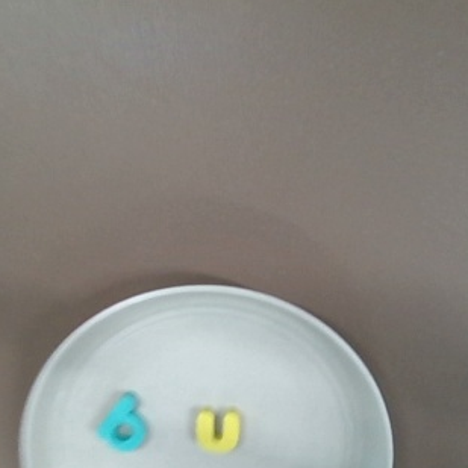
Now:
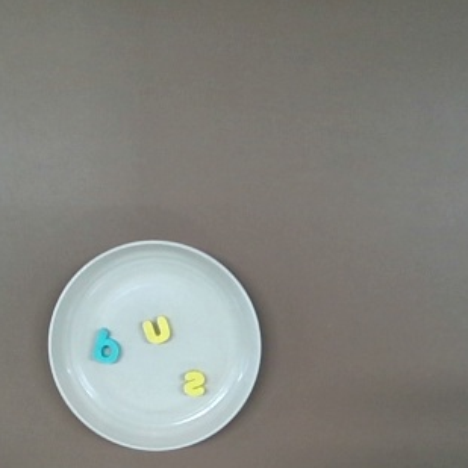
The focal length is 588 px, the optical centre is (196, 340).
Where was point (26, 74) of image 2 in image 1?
out of view
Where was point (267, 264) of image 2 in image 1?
[435, 388]
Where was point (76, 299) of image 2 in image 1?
[102, 336]
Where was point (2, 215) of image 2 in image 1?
[18, 143]
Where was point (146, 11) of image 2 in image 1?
out of view
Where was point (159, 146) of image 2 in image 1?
[345, 124]
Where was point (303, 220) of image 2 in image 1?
out of view
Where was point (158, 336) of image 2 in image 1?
[216, 440]
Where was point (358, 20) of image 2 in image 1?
out of view
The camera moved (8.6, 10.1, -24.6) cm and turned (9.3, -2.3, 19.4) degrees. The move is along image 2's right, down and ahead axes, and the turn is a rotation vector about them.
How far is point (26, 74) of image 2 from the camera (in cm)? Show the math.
Same point in image 1: out of view, so can't triangulate
Depth ≈ 53.5 cm
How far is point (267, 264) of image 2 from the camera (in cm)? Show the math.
Same point in image 1: (435, 388)
Lens distortion: small
Corrected for the turn = (435, 388) rotated by (-9.3, 2.3, -19.4) degrees = (485, 396)
Parallax in x = 485 - 267 = 218 px
Pixels from centre = 485 - 196 = 289 px
Depth = (focal length · move right - pixels from centre · move ahead) / parallax = (588 · 8.6 - 289 · (-24.6)) / 218 = (5056.8 - (-7109.4)) / 218 = 12166.2 / 218 = 55.8 cm
